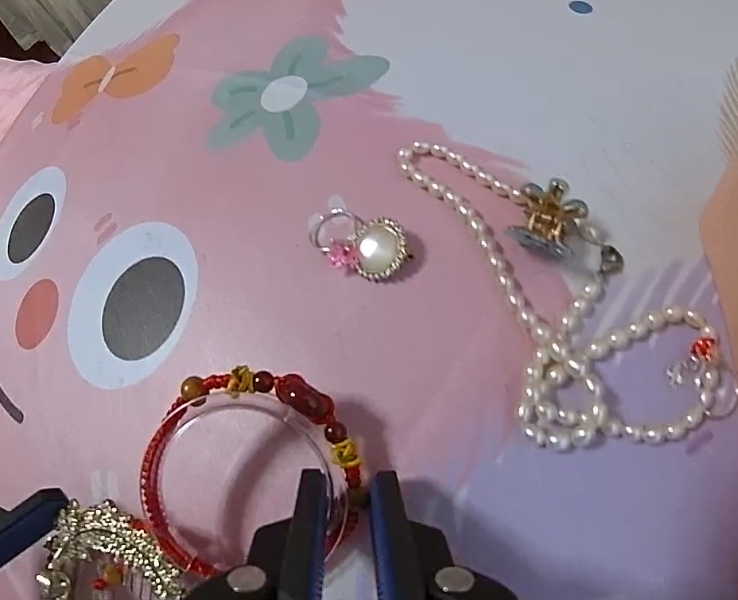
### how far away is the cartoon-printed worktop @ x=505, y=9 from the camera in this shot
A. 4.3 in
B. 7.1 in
B

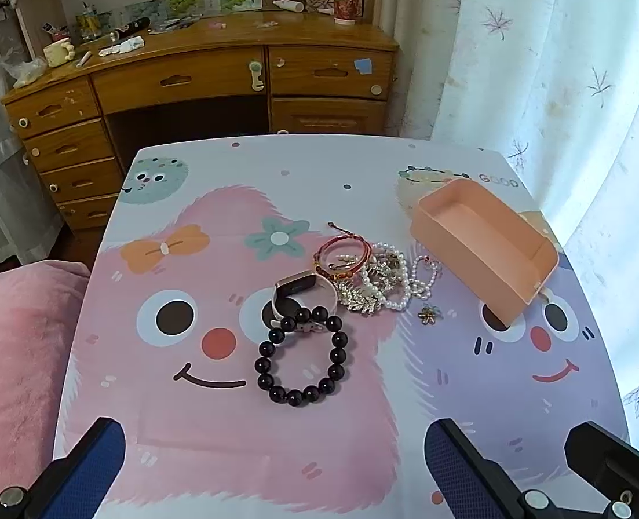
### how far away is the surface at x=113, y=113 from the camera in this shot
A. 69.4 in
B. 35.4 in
B

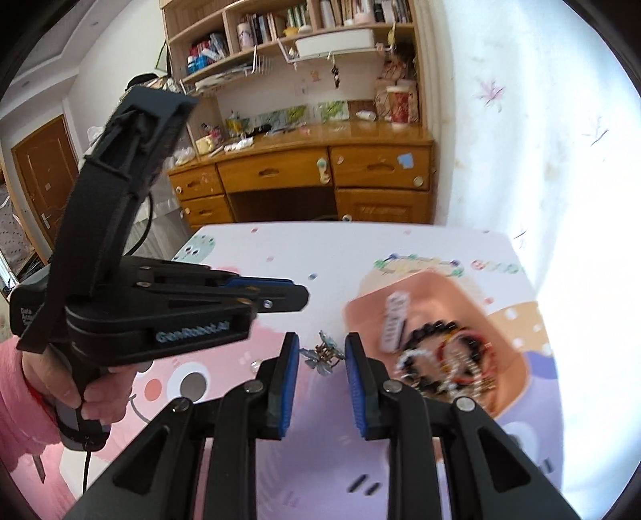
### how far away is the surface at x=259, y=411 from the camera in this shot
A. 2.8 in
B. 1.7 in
A

